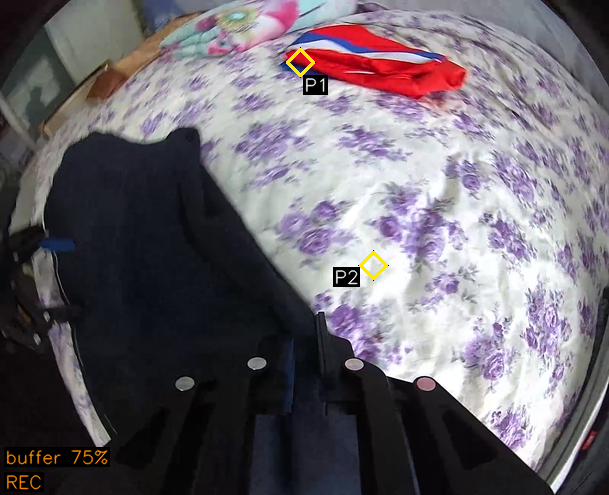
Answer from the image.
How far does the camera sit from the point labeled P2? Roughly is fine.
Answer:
6 inches.
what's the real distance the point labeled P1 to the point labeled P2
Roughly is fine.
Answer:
Approximately 11 inches.
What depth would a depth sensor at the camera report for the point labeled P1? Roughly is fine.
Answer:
Roughly 9 inches from the viewpoint.
